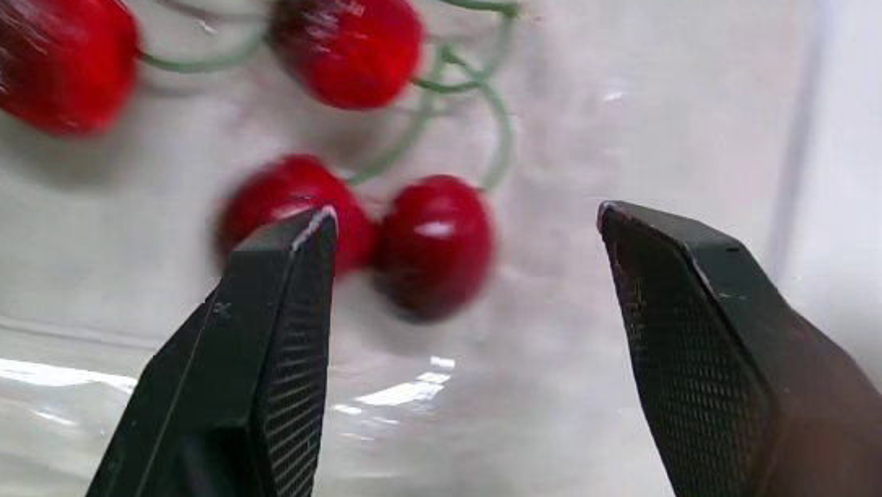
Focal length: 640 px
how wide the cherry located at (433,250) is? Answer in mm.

27 millimeters.

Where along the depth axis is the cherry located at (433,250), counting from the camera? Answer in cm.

13.8 centimeters.

